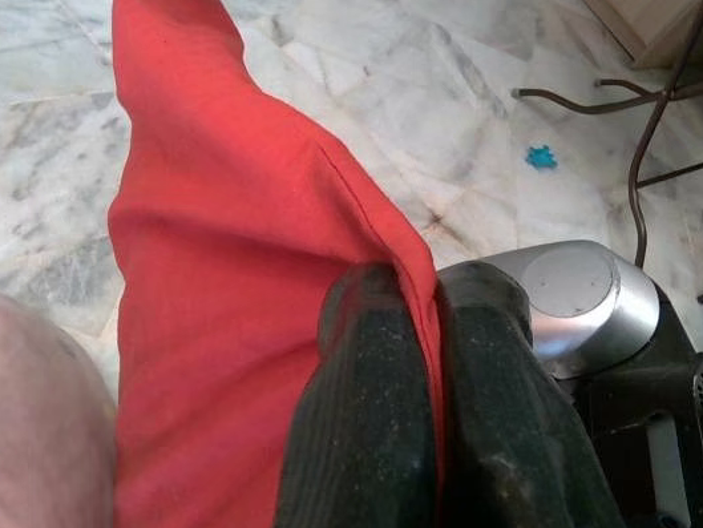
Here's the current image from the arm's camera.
[INFO] sensor-to-spot at pixel [421, 165] distance (centimeters): 128.7
[INFO] closer to viewer the spot at pixel [266, 16] vs the spot at pixel [8, 97]: spot at pixel [8, 97]
[INFO] camera depth of the spot at pixel [49, 305] (centimeters): 83.2
